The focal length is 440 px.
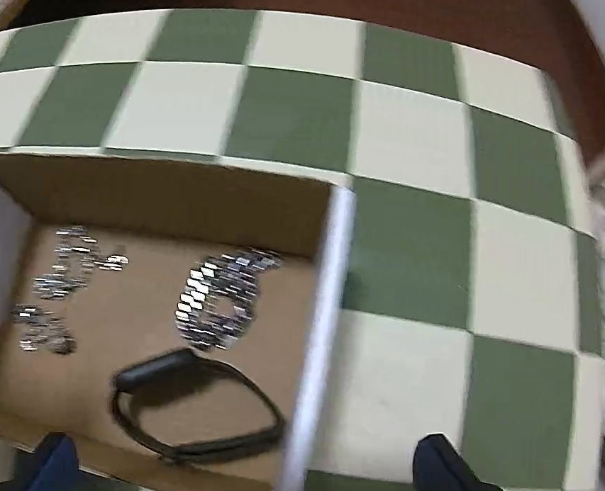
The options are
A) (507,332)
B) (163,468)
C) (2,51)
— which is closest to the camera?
(163,468)

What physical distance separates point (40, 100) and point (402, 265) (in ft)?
0.85

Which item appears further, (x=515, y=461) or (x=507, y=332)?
(x=507, y=332)

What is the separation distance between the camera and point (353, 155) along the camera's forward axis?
0.24 m

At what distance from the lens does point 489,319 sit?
8.28 inches

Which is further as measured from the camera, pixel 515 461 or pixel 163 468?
pixel 515 461

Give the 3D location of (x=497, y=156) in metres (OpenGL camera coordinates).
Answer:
(0.122, 0.059, -0.252)

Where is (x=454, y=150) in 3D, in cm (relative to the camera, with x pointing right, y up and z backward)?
(9.2, 5.9, -25.1)

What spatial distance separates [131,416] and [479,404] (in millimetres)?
168

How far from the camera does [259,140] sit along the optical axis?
24.4 cm

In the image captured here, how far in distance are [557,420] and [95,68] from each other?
14.26 inches

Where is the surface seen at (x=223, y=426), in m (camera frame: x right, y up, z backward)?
(-0.035, -0.080, -0.181)

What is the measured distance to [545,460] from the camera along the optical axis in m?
0.18

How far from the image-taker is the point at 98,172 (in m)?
0.17

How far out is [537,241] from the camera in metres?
0.23

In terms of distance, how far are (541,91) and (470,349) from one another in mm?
214

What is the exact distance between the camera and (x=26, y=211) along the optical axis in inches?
8.09

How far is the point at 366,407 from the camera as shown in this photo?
190mm

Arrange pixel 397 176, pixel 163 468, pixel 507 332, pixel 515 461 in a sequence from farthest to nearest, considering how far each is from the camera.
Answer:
1. pixel 397 176
2. pixel 507 332
3. pixel 515 461
4. pixel 163 468

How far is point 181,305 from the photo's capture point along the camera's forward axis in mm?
201

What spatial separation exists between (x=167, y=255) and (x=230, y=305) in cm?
4.2

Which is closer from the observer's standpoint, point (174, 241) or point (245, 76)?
point (174, 241)

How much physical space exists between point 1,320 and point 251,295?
0.449 feet
